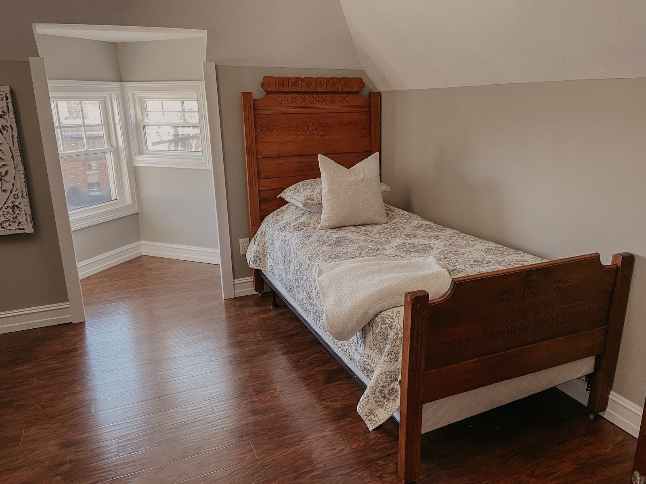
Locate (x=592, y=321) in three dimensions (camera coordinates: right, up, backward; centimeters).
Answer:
(114, -34, -203)

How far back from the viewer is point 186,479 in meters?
1.91

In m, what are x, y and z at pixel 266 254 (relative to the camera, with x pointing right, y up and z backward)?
(-0.40, -0.09, -3.43)

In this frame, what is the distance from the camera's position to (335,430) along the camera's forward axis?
2.18 metres

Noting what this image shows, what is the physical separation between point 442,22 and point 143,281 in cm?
311

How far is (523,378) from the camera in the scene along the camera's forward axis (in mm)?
1990

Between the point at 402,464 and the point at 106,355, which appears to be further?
the point at 106,355

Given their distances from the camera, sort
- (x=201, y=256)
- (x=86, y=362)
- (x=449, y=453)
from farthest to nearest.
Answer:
1. (x=201, y=256)
2. (x=86, y=362)
3. (x=449, y=453)

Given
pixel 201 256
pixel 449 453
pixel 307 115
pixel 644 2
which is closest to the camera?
pixel 644 2

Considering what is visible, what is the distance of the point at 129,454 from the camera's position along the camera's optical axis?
6.80 ft

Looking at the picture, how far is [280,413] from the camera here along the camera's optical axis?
91.4 inches

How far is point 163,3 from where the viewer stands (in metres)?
2.96

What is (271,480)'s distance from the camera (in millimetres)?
1897

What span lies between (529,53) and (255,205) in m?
2.07

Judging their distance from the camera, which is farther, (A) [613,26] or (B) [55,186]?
(B) [55,186]

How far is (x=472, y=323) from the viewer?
5.75 feet

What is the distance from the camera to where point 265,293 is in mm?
3822

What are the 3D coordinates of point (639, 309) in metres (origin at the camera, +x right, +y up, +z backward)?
(1.34, -0.29, -2.03)

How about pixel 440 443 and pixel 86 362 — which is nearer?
pixel 440 443

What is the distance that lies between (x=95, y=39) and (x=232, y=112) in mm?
1688

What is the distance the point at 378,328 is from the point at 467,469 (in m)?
0.67

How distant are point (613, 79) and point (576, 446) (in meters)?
1.55

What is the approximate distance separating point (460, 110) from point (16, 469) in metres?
2.92
